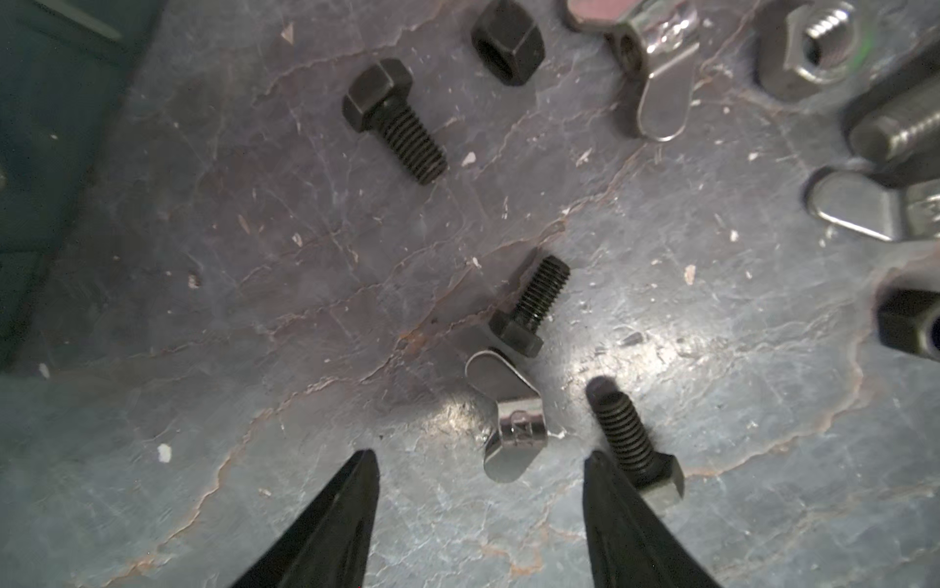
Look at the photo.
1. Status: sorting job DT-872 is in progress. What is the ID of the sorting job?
The sorting job ID is DT-872.
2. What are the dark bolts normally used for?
They are used to fasten parts together.
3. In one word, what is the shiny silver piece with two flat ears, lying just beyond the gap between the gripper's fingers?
Wingnut
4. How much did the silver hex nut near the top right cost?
Can't tell from the photo.
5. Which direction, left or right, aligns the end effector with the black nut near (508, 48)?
right
